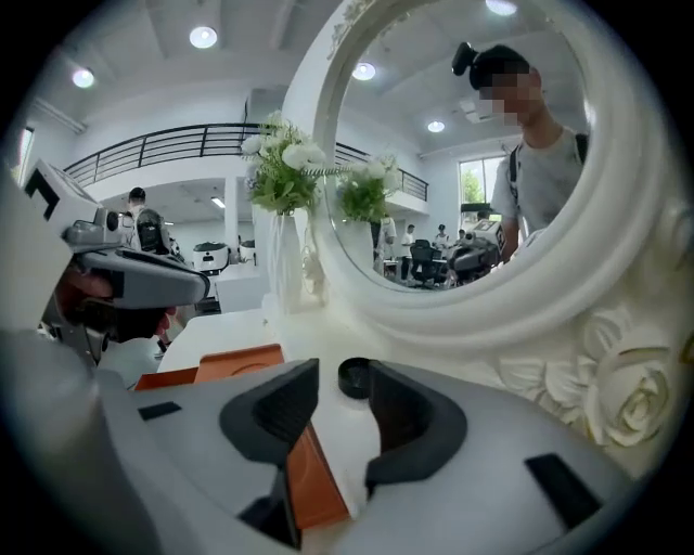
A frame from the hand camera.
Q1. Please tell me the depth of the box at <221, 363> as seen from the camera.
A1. 20.5 cm.

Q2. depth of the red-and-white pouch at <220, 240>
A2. No red-and-white pouch in view.

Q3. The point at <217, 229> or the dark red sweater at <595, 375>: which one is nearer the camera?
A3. Not in frame.

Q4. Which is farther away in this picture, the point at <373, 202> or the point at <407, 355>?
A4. The point at <373, 202>.

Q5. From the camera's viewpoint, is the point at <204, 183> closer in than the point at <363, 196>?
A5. No.

